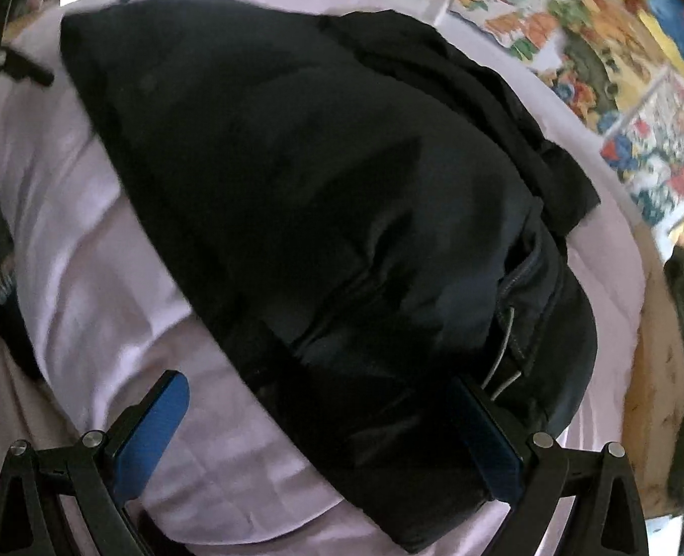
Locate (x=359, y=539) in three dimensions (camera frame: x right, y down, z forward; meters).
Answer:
(0.011, 0.122, 0.107)

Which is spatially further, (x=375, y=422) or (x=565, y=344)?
(x=565, y=344)

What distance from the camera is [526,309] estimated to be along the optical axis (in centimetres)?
13.1

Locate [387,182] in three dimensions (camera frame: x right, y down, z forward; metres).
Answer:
(0.016, -0.034, 0.105)

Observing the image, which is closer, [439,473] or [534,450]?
[534,450]

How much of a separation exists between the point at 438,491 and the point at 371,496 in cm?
2.7

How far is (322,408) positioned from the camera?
0.109 m

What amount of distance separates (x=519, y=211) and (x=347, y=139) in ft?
0.302

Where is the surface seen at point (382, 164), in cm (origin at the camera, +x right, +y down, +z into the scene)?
(1.5, -4.2, 10.8)

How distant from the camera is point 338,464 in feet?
0.349

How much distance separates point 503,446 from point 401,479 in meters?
0.050

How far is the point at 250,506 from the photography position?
0.368ft

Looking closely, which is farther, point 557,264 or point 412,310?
point 557,264

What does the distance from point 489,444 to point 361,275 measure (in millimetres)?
68

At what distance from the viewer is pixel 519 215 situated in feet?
0.444

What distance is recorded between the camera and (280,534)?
10.8 cm

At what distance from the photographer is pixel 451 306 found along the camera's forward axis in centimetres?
10.7

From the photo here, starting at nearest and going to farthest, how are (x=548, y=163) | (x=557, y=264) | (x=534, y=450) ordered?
(x=534, y=450)
(x=557, y=264)
(x=548, y=163)

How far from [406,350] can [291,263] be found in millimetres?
51

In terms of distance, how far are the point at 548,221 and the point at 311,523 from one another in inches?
14.48

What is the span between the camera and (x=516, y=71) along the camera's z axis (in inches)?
22.26

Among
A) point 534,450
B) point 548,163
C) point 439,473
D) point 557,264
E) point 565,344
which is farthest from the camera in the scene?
point 548,163

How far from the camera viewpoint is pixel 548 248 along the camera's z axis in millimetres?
151
